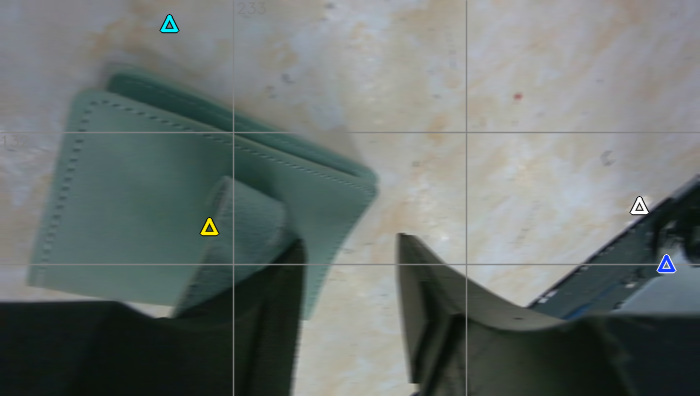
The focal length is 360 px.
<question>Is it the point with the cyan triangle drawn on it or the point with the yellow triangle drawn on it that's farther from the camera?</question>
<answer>the point with the yellow triangle drawn on it</answer>
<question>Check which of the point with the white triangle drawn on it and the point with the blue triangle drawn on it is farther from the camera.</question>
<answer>the point with the blue triangle drawn on it</answer>
